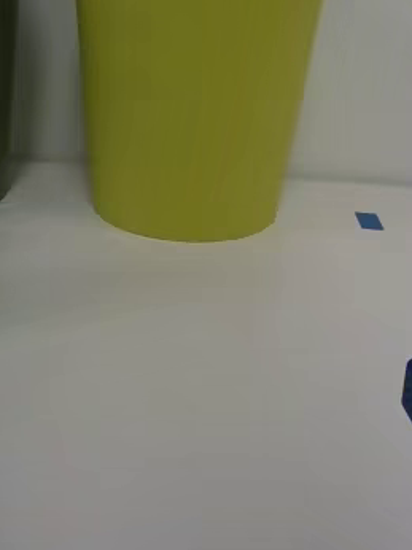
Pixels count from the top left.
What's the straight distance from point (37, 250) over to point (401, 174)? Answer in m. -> 0.378m.
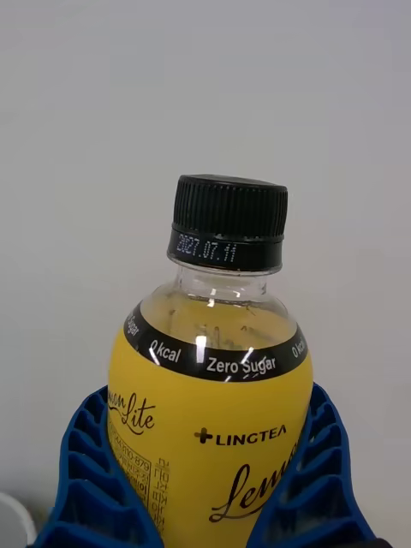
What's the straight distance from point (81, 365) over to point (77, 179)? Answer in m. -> 0.142m.
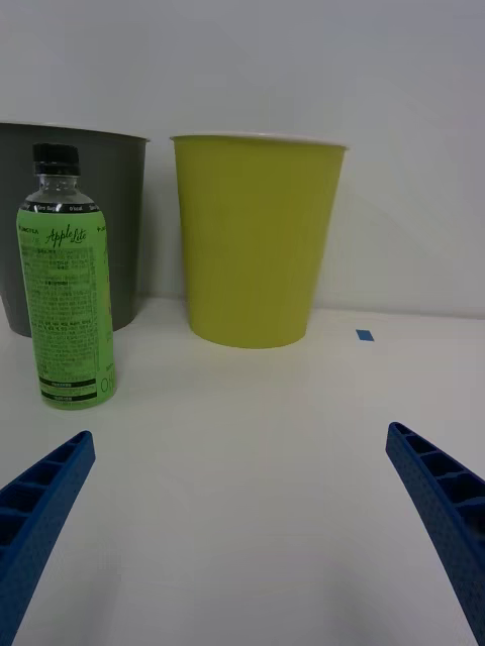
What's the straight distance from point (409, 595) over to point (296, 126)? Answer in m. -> 0.520m.
